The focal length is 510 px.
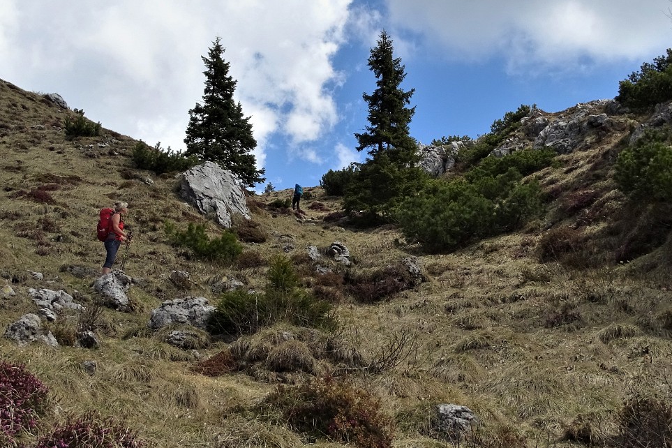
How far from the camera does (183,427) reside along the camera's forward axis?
504 centimetres

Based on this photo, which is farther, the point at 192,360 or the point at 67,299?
the point at 67,299

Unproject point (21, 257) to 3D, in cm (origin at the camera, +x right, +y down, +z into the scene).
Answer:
(-755, 79, 1199)

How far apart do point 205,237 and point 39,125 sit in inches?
807

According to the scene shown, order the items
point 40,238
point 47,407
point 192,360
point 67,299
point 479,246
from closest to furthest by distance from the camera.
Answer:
point 47,407 < point 192,360 < point 67,299 < point 40,238 < point 479,246

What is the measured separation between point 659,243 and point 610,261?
1.14 m

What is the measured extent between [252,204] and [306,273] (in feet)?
40.0

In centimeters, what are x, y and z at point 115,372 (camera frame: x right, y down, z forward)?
(-275, 185, 629)

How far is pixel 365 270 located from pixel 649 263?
24.0 feet

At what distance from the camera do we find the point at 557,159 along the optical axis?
24499 mm

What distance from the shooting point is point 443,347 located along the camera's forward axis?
9310mm

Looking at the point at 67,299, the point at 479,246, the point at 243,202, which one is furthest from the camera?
the point at 243,202

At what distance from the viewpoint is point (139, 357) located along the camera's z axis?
300 inches

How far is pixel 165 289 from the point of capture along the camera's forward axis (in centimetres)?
1241

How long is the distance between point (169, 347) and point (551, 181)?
1812 cm

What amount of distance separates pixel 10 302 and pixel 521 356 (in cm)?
859

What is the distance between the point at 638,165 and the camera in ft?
48.2

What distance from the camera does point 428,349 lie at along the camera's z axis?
9.15 meters

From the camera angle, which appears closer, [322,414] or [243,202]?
[322,414]

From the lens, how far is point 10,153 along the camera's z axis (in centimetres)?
2360

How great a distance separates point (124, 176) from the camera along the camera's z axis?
22.9 m

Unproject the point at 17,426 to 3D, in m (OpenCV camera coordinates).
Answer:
(-2.30, 1.45, 3.63)
